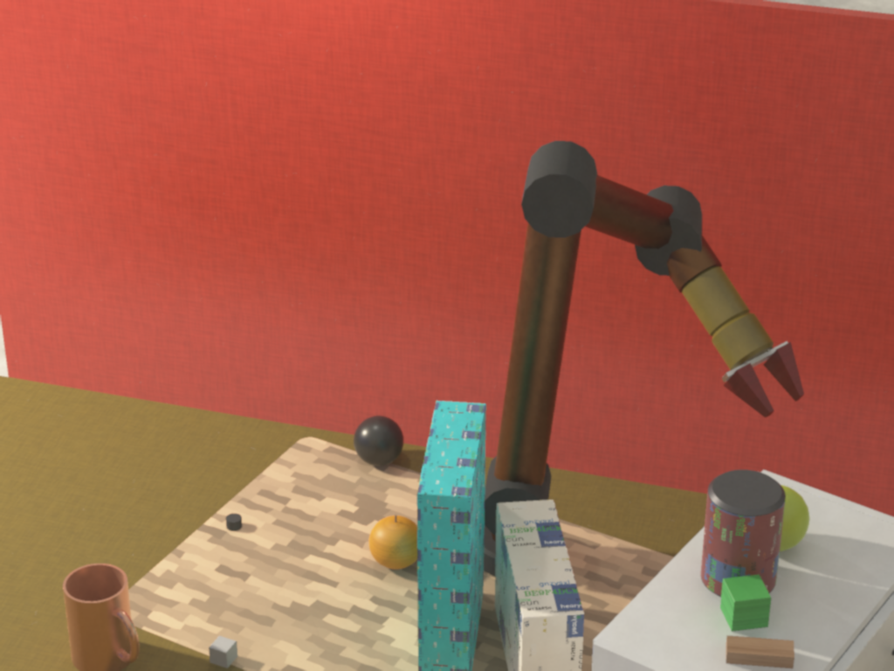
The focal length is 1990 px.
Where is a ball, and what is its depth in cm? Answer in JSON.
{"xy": [378, 440], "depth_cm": 260.5}
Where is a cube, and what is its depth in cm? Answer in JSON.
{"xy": [223, 652], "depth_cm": 228.5}
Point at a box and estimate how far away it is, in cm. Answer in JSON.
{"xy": [536, 590], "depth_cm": 217.7}
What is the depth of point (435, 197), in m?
2.72
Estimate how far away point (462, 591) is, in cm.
218.4
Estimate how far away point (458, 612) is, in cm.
220.0
